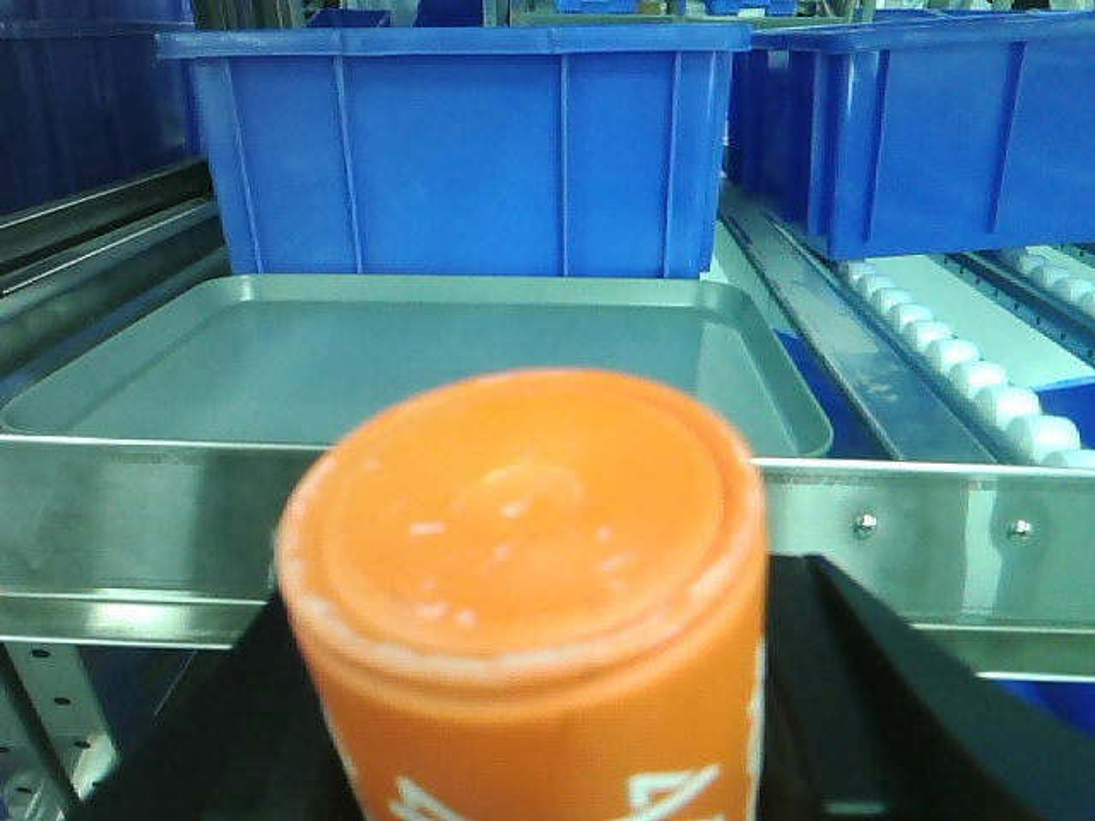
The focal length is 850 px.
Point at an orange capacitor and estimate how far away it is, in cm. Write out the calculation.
Pixel: (522, 584)
Edges: (283, 595), (765, 595)
Apparent size = 765 - 283 = 482 px
Physical size ≈ 4.3 cm
Depth = focal length * physical size / apparent size = 850 * 4.3 / 482 = 7.6 cm
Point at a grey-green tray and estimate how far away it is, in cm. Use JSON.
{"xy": [413, 351], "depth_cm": 48.4}
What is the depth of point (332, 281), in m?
0.563
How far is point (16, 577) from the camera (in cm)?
33.9
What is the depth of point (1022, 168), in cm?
67.2
